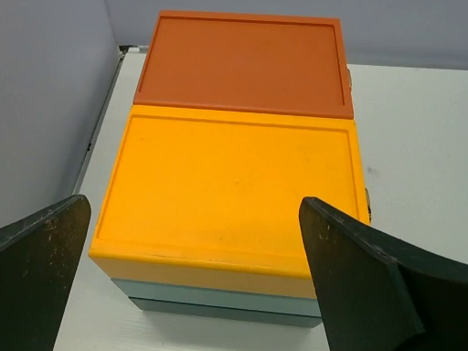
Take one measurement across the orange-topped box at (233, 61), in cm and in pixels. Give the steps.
True size ~ 22.2 cm
Endpoints: (147, 55), (346, 69)
Apparent size = sqrt((346 - 147)**2 + (69 - 55)**2) = 199 px
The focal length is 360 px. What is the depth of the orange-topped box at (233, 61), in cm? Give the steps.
Depth = focal length * true size / apparent size = 360 * 22.2 / 199 = 40.2 cm
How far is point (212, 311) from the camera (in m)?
0.443
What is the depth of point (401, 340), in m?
0.073
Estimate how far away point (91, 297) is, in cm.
49.4
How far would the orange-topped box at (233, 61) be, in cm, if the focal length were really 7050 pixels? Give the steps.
Depth = focal length * true size / apparent size = 7050 * 22.2 / 199 = 786.5 cm
